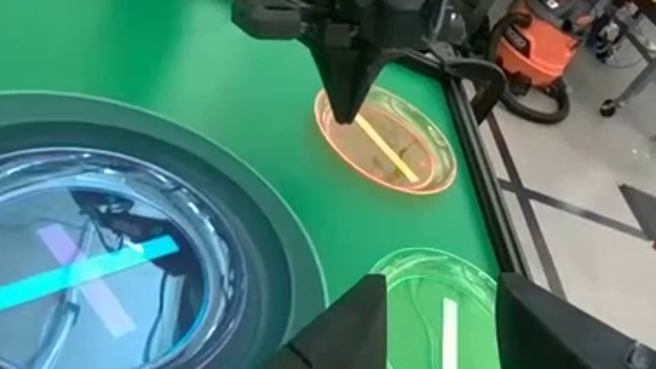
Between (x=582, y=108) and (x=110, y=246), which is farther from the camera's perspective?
(x=582, y=108)

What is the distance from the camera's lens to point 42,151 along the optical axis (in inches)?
12.99

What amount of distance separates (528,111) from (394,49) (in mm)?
2680

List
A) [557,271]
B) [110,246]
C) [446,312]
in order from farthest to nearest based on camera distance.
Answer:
[557,271]
[446,312]
[110,246]

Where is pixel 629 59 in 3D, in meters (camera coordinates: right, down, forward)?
(2.263, -0.941, 4.045)

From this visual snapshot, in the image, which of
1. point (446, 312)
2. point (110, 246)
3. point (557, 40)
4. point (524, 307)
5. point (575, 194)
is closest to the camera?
point (524, 307)

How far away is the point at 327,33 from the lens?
0.385 m

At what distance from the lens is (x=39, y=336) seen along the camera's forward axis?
0.870 feet

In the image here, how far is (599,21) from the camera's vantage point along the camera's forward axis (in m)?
3.515

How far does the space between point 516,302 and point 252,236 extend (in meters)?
0.265

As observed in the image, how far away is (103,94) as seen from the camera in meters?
0.441

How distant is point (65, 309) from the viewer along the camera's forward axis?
28.1 centimetres

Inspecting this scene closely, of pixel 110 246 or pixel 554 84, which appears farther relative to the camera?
pixel 554 84

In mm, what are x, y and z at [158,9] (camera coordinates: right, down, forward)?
(-159, -166, 557)

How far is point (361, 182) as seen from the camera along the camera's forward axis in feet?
1.658

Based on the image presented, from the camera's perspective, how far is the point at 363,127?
1.850 ft

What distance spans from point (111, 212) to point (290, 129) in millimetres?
215

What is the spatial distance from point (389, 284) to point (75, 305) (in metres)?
0.221

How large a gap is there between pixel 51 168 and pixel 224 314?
0.418ft

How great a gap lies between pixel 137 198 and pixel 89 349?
0.100 m

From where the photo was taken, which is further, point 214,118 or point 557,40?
point 557,40

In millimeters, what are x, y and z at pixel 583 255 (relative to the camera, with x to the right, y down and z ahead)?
(1033, 287, 2174)

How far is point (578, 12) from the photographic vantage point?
115.66 inches
